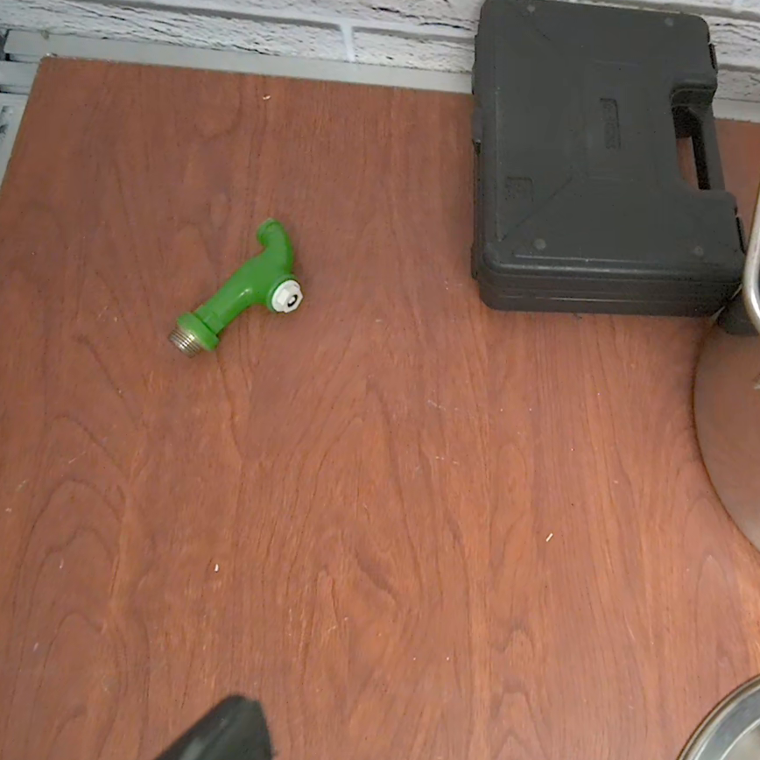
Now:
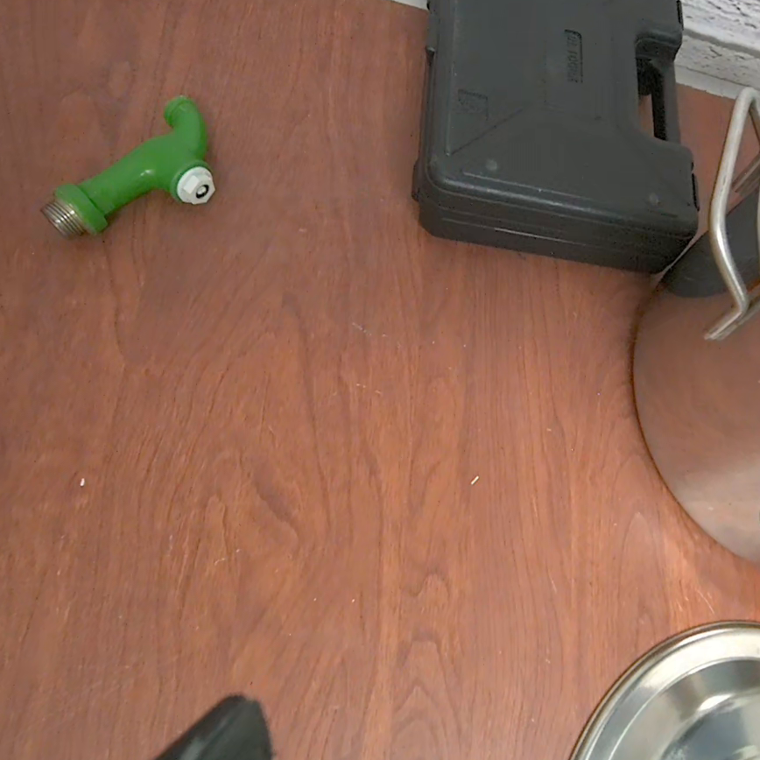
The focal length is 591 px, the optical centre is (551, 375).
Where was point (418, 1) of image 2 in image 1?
[464, 86]
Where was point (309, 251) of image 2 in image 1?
[386, 339]
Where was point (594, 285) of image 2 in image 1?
[650, 334]
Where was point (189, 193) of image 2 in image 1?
[282, 303]
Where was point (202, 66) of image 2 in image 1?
[284, 185]
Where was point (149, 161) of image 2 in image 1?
[247, 281]
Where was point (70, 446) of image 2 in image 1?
[205, 537]
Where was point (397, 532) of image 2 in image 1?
[482, 592]
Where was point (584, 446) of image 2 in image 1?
[651, 495]
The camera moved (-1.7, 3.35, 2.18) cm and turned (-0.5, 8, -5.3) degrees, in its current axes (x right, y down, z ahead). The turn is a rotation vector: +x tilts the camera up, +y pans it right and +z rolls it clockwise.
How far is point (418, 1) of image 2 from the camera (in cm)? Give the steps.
Same point in image 1: (464, 86)
Lens distortion: small, but non-square pixels can throw off triangulation
Estimated depth ≈ 48.2 cm
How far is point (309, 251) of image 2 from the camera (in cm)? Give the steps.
Same point in image 1: (386, 339)
Lens distortion: small, but non-square pixels can throw off triangulation
Estimated depth ≈ 37.7 cm
